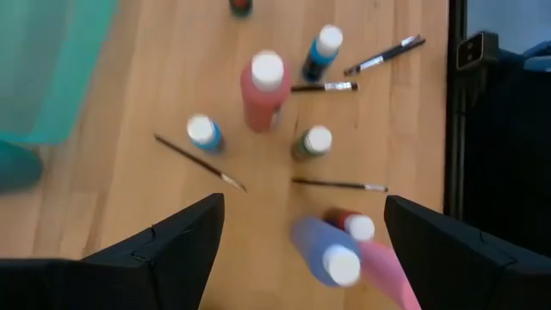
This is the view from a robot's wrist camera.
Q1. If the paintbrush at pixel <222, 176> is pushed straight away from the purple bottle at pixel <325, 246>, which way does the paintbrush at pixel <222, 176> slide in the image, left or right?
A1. left

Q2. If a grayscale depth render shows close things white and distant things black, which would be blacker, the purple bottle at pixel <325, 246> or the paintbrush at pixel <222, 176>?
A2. the paintbrush

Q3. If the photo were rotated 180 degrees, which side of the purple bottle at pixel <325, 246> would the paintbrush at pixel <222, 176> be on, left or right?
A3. right

